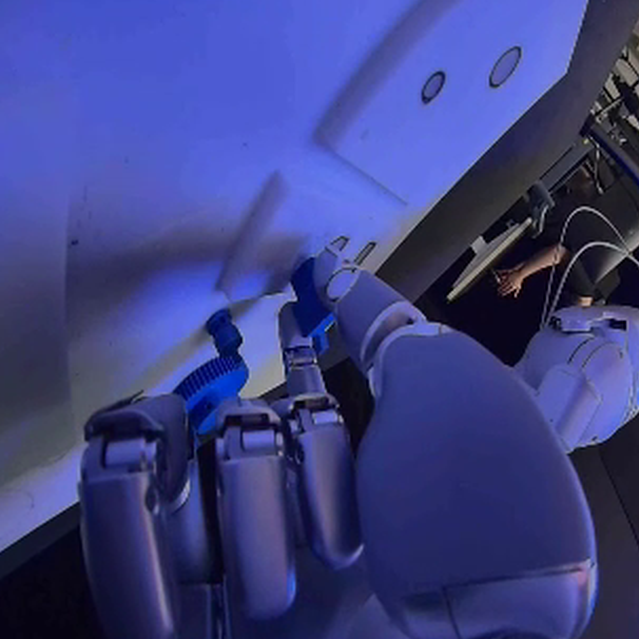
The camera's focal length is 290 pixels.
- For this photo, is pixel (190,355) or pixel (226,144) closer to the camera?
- pixel (226,144)
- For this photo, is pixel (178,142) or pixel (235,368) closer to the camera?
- pixel (178,142)
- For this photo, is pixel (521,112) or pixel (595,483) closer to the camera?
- pixel (521,112)
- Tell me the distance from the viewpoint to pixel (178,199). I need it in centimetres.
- approx. 7.9 centimetres
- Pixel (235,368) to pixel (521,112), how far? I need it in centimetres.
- approx. 24.6 centimetres
